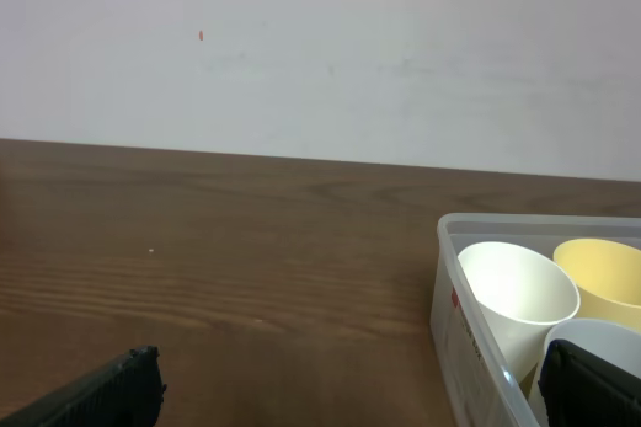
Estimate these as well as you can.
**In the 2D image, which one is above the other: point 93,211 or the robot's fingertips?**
point 93,211

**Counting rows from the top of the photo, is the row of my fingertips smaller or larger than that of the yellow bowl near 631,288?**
larger

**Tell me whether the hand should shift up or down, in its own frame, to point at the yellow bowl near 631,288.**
down

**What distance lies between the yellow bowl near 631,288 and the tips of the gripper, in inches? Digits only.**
10.9

